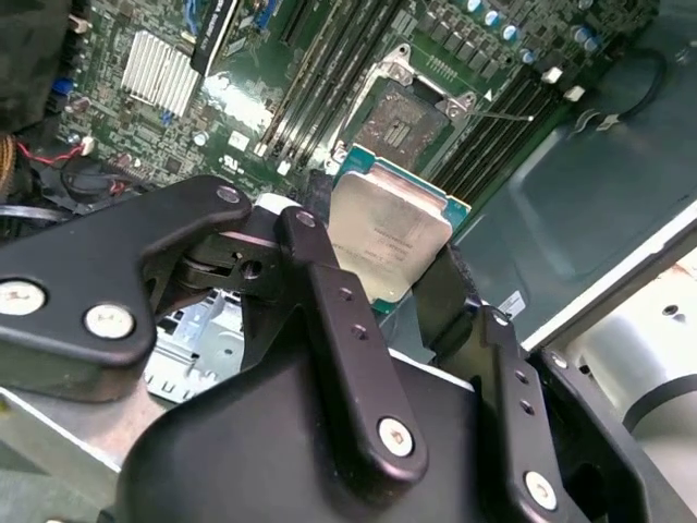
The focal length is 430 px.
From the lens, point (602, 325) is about 39.0 centimeters away.
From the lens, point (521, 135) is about 30.5 centimeters away.
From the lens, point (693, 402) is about 31.6 centimeters away.
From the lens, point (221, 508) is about 4.9 centimeters away.
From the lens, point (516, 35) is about 27.0 centimeters away.
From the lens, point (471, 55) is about 27.8 centimeters away.
